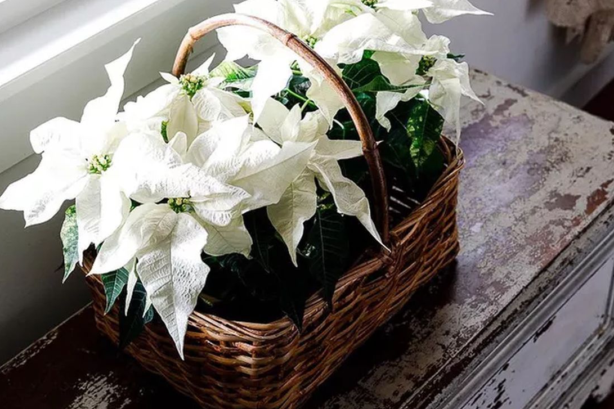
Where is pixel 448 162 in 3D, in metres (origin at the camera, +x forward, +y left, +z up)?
(0.87, -0.14, 0.04)

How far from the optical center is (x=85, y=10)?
0.90m

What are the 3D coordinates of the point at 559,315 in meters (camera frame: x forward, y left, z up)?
(1.08, -0.32, -0.14)

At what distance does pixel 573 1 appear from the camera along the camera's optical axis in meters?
1.54

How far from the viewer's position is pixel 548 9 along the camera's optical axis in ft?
5.16

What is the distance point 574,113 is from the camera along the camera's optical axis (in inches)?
45.6

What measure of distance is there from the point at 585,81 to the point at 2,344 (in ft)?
4.75

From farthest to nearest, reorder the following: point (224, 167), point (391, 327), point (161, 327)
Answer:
point (391, 327) > point (161, 327) > point (224, 167)

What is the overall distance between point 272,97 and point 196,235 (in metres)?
0.19

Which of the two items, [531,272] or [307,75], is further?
[531,272]

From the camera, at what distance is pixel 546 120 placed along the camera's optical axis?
3.77 feet

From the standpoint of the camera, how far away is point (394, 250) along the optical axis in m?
0.78

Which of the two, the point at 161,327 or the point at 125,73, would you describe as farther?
the point at 125,73

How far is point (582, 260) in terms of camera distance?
1.03 metres

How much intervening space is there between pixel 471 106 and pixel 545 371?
373mm

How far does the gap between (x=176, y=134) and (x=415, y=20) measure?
0.25 meters

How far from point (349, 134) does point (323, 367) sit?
0.75 feet

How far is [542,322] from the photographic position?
1038 mm

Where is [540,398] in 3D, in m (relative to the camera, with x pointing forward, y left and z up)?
(1.16, -0.32, -0.26)

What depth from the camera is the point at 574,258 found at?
3.21 feet

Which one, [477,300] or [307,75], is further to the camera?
[477,300]

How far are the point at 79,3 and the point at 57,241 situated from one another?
10.6 inches

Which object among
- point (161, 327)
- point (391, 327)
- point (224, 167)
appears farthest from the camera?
point (391, 327)
